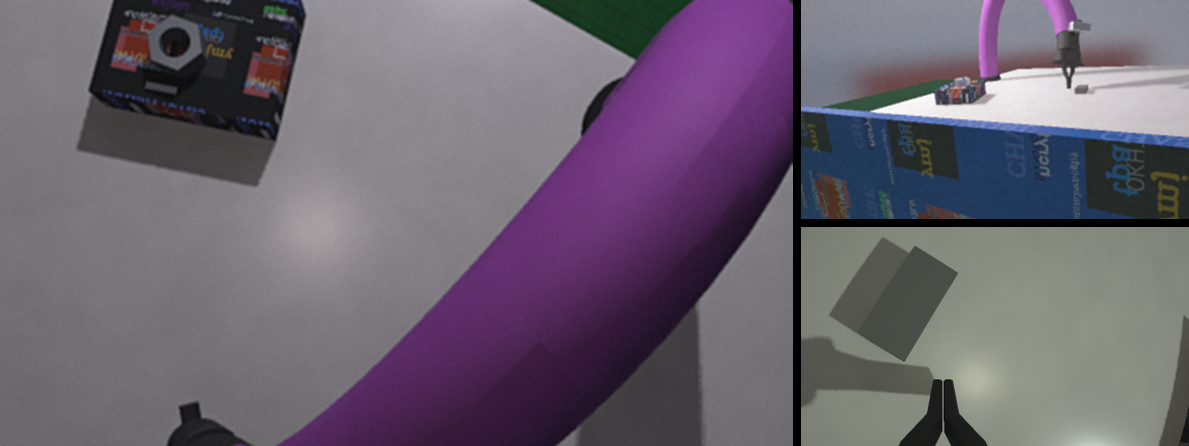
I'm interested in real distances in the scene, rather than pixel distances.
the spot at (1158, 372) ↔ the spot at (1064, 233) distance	14.9 centimeters
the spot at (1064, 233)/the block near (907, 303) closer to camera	The block near (907, 303)
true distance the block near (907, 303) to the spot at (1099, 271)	15.2 centimeters
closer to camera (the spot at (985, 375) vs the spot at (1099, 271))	The spot at (985, 375)
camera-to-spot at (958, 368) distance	16.3 centimeters
